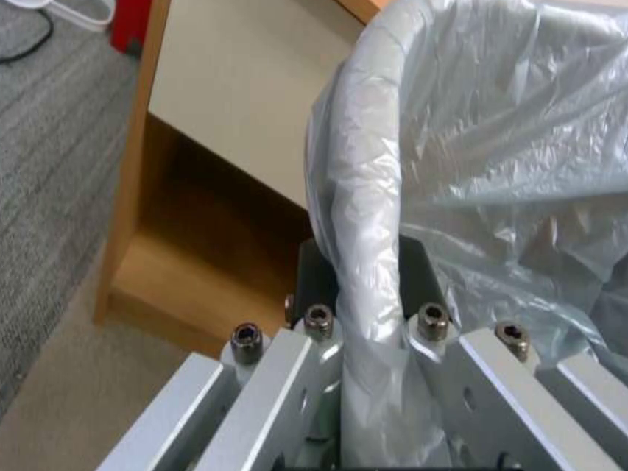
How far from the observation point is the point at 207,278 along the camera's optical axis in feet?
1.719

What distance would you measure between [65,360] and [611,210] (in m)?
0.530

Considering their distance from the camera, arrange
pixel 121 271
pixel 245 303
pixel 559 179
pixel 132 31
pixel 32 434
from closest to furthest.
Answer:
pixel 559 179
pixel 32 434
pixel 121 271
pixel 245 303
pixel 132 31

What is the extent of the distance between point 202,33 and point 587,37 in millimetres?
256

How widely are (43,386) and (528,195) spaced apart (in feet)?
1.640

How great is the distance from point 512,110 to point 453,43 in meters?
0.040

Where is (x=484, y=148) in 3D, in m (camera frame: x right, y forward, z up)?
(0.070, 0.146, 0.027)

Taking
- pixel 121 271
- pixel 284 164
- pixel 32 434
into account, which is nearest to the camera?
pixel 284 164

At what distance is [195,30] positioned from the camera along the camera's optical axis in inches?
11.13

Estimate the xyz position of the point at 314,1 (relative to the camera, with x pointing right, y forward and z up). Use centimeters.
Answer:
(0.0, 26.3, 13.1)

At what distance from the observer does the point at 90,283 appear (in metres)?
0.500

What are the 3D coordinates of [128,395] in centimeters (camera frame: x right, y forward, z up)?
(-23.2, 45.4, -15.0)

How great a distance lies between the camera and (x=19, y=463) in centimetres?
37.3

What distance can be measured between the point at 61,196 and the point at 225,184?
246mm

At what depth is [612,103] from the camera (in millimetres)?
132

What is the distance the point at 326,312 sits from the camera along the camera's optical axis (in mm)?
92

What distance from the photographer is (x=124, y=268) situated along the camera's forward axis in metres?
0.463

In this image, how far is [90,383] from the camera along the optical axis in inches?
17.29

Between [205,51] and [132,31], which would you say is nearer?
[205,51]

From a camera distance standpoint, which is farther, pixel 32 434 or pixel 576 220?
pixel 32 434

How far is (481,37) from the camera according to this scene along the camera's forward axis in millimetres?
114

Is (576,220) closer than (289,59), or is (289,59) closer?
(576,220)

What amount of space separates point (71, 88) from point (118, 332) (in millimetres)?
389
